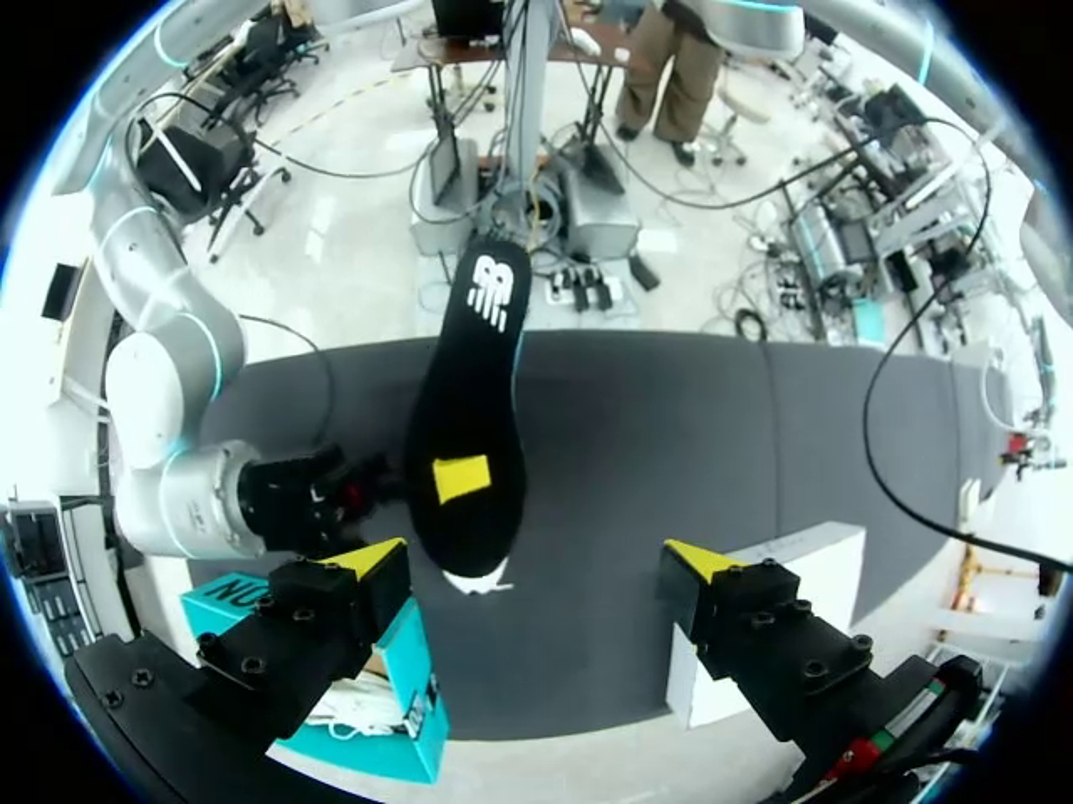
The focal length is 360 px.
**Question:** A rangefinder aimed at the shoe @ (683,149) accidentally measured the dark insole instead. Is the resulting reading for the shoe too low or too high?
**Answer:** Too low

**Question:** Which way, right or left in the camera's view, would the shoe move if kicked on the side turned toward the dark insole?
**Answer:** Right

**Question:** Told to pick the object farther right in the photo, which should the robot choose: the shoe or the dark insole?
**Answer:** The shoe

**Question:** If a depth cutoff kept only the closer of the shoe and the dark insole, would the shoe be cut out?
**Answer:** Yes

**Question:** If a horizontal line sweeps down the photo from its top edge, which would it touch first, the dark insole or the shoe?
**Answer:** The shoe

